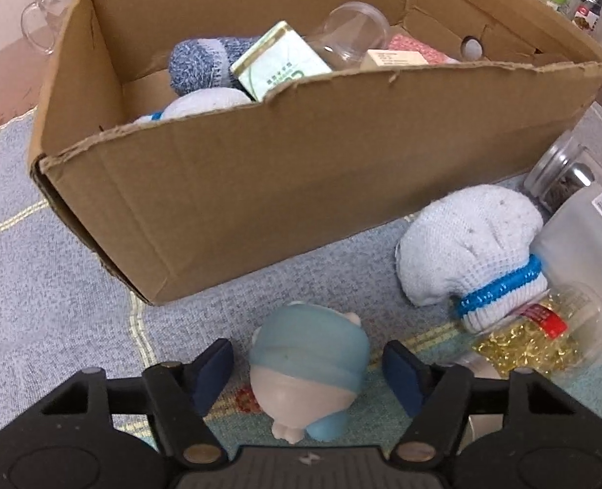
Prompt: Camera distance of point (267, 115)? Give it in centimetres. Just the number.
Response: 9.3

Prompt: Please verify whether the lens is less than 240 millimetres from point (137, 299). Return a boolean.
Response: True

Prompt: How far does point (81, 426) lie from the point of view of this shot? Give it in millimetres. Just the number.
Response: 58

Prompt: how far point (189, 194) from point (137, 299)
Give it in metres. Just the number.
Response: 0.085

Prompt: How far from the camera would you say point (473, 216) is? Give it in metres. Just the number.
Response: 0.155

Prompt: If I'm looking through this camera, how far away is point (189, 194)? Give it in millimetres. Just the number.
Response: 109

